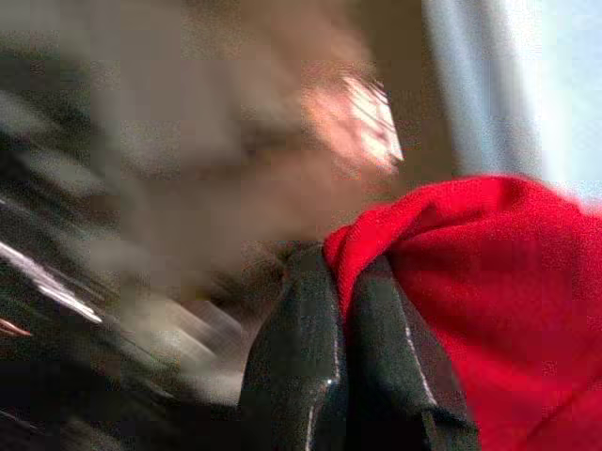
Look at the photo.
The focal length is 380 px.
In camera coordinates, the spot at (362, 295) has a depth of sixty-eight millimetres.
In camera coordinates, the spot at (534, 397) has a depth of eighty-nine millimetres.
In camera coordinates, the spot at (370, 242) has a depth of seventy-seven millimetres.
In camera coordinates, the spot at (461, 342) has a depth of ninety-one millimetres.
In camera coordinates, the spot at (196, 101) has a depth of eight hundred forty-nine millimetres.
